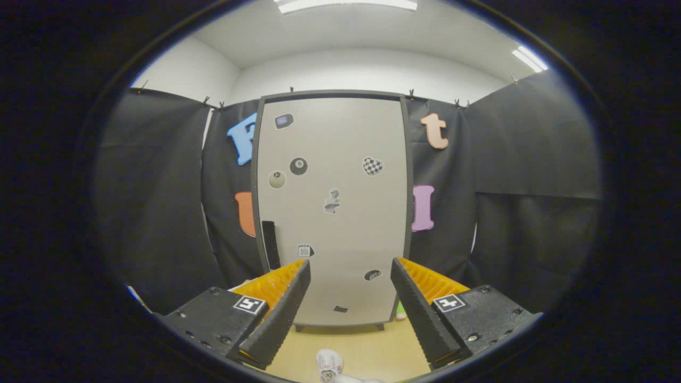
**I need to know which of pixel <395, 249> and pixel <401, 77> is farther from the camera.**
pixel <401, 77>

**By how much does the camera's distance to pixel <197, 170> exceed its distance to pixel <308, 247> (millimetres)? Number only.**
384

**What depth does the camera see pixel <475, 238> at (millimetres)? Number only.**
936

